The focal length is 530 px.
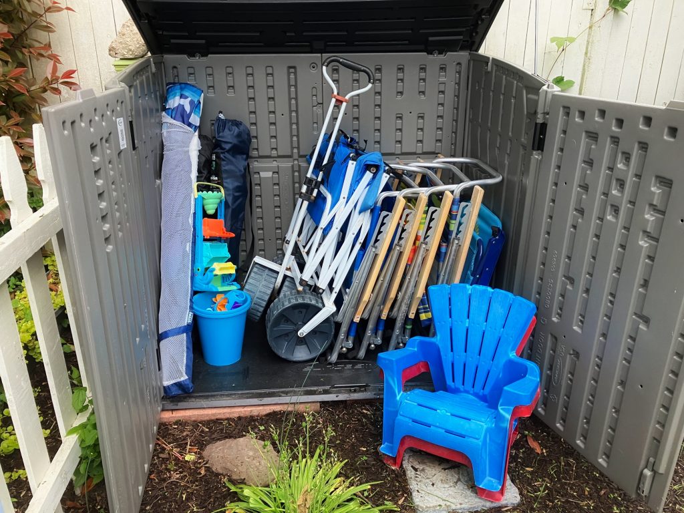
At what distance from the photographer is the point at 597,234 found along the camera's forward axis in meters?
2.09

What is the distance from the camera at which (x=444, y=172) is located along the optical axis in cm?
350

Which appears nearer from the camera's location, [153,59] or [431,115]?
[153,59]

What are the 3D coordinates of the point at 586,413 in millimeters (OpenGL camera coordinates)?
(1034, -666, -2234)

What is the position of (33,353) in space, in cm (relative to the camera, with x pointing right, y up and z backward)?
(-153, -48, -261)

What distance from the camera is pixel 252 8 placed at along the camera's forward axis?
2.69 meters

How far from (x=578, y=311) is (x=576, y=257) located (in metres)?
0.23

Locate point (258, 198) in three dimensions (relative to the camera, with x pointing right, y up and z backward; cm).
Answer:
(-54, 37, -338)

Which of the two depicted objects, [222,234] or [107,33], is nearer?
[222,234]

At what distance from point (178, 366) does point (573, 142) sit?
2.04 meters

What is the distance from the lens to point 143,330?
2178 millimetres

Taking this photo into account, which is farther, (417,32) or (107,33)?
(107,33)

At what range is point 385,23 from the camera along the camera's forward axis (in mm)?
2930

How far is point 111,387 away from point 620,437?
1880 mm

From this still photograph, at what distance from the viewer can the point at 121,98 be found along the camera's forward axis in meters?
1.92

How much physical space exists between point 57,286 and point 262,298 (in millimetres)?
1277

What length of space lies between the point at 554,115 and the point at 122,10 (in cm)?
297

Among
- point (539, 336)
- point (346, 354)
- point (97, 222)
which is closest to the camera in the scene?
point (97, 222)

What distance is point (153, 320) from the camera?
2395 millimetres

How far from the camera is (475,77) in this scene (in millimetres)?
3150

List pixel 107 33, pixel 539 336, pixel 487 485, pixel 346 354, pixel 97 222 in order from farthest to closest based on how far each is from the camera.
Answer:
pixel 107 33 → pixel 346 354 → pixel 539 336 → pixel 487 485 → pixel 97 222

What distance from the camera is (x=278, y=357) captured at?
2.95m

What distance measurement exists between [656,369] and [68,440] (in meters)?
2.02
